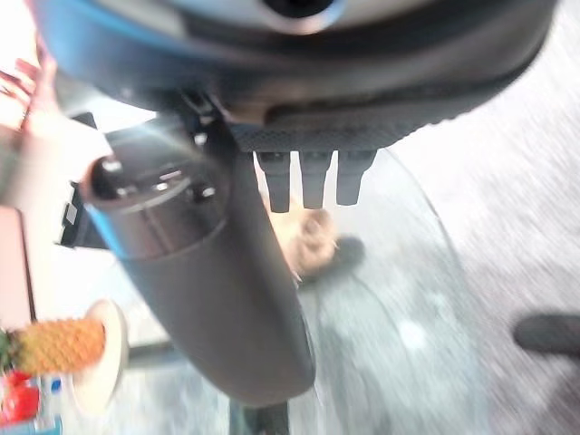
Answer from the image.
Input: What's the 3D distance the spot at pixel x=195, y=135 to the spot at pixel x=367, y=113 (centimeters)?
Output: 3.9 cm.
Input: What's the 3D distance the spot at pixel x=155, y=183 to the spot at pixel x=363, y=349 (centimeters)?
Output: 64.2 cm.
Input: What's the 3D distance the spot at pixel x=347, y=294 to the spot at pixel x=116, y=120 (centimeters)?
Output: 63.1 cm.
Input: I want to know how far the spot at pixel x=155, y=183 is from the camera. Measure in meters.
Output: 0.062 m.
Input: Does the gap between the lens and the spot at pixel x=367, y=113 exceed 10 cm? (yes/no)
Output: No.
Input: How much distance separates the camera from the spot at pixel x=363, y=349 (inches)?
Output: 23.8 in.
